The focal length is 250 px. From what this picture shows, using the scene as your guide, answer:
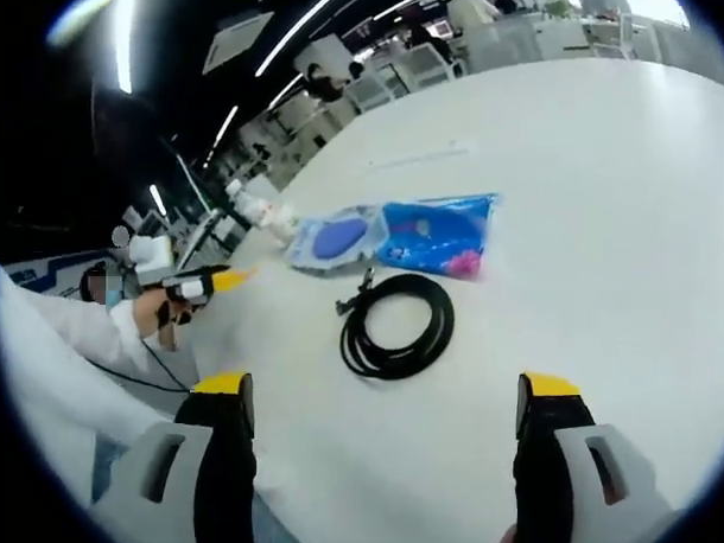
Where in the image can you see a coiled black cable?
(400,325)

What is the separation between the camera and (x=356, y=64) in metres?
2.275

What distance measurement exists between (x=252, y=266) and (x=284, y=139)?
503.8cm

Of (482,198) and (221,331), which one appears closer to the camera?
(482,198)

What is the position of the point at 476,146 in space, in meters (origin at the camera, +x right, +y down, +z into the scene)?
(0.179, -0.199, 0.333)

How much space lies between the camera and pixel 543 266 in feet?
0.566

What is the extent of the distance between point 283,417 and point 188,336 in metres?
0.632

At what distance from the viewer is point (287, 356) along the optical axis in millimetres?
301

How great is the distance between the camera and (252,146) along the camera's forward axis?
174.62 inches

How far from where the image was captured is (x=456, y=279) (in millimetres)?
223

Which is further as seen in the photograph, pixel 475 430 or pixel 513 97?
pixel 513 97

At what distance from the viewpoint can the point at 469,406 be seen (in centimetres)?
14.9

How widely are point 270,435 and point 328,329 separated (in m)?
0.153

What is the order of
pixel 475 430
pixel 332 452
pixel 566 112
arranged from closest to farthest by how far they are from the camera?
pixel 475 430 < pixel 332 452 < pixel 566 112

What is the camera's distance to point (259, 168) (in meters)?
4.633

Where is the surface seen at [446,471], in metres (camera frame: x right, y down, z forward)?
(0.055, 0.140, 0.126)

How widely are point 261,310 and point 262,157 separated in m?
5.191

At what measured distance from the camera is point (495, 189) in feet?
0.844
